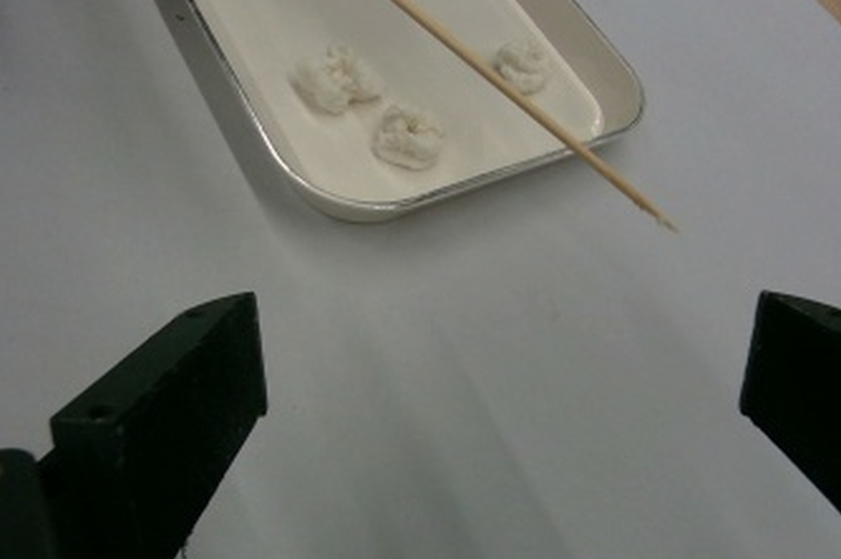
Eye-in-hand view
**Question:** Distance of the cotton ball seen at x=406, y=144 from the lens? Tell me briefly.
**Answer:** The estimated depth of the cotton ball seen at x=406, y=144 from the camera is 0.174 meters.

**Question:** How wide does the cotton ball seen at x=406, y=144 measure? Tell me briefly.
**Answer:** The real-world width of the cotton ball seen at x=406, y=144 is close to 0.020 meters.

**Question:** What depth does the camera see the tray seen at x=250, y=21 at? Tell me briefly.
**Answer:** The tray seen at x=250, y=21 appears at a camera distance of 0.194 meters.

